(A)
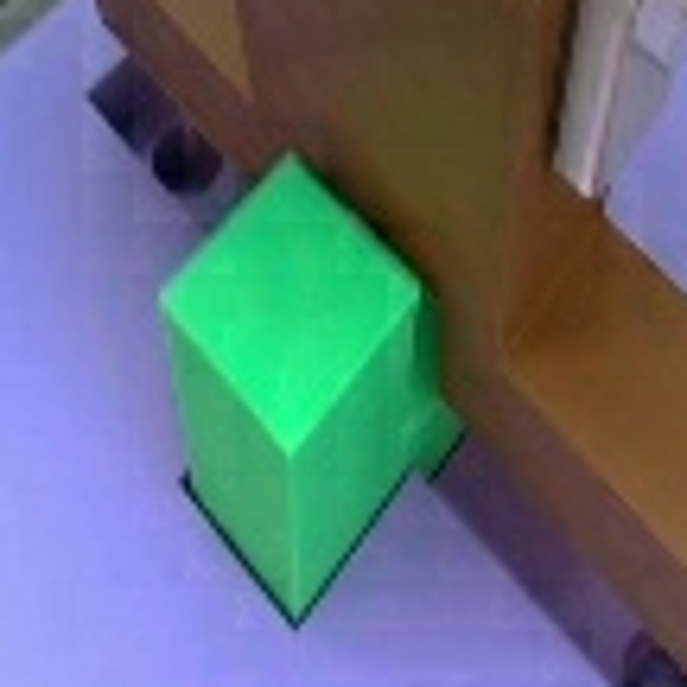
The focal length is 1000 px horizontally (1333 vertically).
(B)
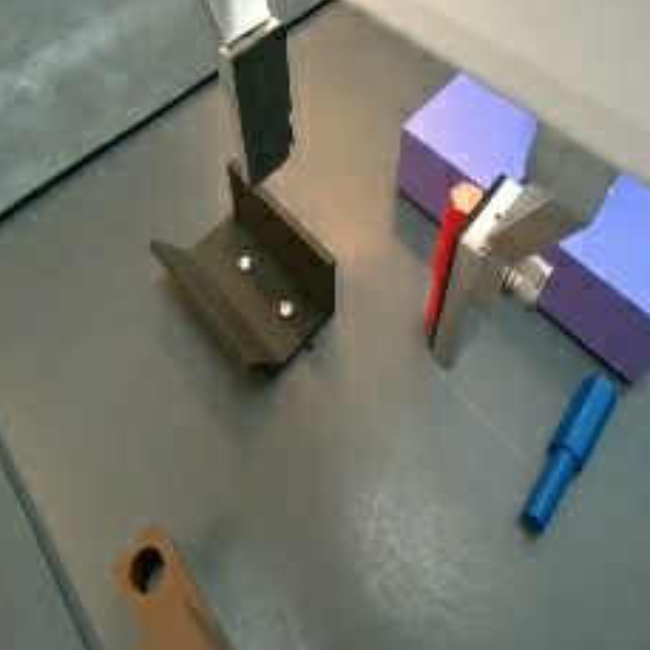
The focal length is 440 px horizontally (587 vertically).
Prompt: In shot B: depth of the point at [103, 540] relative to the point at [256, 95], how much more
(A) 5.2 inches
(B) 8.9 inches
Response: (A) 5.2 inches

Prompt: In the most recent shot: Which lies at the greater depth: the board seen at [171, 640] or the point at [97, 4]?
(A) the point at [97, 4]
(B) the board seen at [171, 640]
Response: (A) the point at [97, 4]

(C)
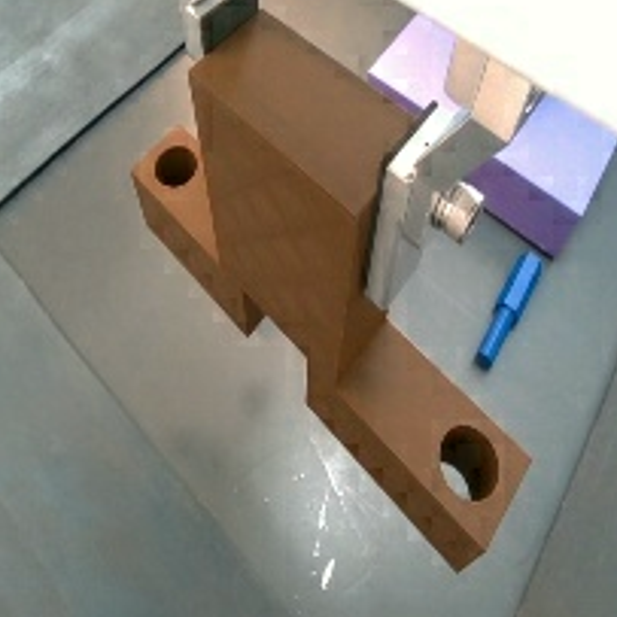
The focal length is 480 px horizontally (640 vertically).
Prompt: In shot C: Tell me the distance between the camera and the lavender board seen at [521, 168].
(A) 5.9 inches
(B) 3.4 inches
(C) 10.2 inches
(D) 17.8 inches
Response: (D) 17.8 inches

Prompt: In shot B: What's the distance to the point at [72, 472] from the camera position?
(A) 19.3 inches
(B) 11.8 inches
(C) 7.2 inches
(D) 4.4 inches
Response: (B) 11.8 inches

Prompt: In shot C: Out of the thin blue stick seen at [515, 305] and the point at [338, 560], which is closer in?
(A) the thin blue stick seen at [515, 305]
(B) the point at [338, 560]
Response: (B) the point at [338, 560]

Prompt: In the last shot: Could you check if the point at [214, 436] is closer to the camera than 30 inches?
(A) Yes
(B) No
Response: (A) Yes

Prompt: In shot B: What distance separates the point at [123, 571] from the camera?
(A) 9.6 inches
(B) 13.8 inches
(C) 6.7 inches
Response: (A) 9.6 inches

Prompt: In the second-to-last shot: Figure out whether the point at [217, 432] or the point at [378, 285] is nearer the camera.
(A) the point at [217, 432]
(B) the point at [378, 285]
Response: (A) the point at [217, 432]

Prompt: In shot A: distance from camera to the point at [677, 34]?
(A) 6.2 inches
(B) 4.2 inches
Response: (B) 4.2 inches

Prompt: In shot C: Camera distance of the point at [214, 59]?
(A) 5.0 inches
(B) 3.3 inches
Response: (A) 5.0 inches

